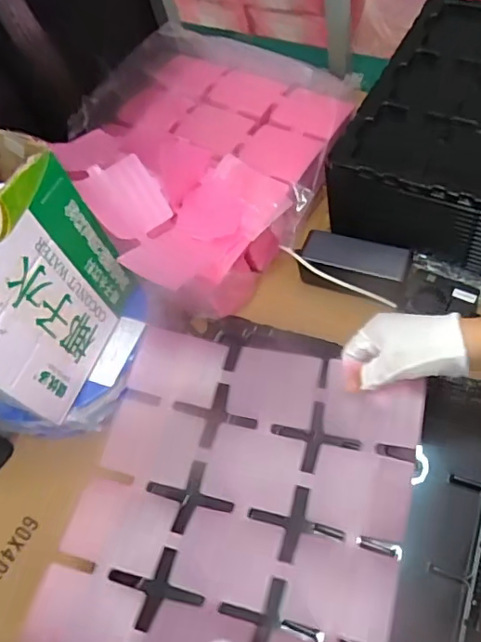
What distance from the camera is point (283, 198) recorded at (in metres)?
0.620

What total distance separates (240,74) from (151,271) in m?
0.381

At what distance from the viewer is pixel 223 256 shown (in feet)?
1.920

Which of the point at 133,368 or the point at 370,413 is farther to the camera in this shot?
the point at 133,368

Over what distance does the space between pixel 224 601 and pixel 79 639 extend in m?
0.125

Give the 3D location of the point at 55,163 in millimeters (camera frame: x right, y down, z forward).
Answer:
(-153, -133, 473)

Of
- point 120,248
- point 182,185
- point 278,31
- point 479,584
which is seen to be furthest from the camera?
point 278,31

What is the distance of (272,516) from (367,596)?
0.108m

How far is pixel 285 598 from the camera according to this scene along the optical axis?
439 millimetres

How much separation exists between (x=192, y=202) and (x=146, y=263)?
0.124 metres

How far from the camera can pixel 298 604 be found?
0.435 meters

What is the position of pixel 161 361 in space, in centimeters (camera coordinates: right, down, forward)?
(-7.8, 4.4, 56.5)

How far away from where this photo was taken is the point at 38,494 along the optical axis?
0.600 metres

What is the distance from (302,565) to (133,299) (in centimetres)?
33.3

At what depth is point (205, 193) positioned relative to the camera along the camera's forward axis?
63.1 cm

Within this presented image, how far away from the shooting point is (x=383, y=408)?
1.549 ft

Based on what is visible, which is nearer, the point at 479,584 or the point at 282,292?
the point at 479,584

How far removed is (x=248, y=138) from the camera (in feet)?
2.265

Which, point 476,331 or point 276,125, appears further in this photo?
point 276,125

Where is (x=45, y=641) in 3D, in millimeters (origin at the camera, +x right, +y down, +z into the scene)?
(-160, 271, 456)

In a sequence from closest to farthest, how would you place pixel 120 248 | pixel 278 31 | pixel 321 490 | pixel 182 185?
pixel 321 490 < pixel 120 248 < pixel 182 185 < pixel 278 31

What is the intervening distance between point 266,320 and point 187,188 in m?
0.184

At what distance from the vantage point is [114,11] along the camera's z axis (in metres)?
1.081
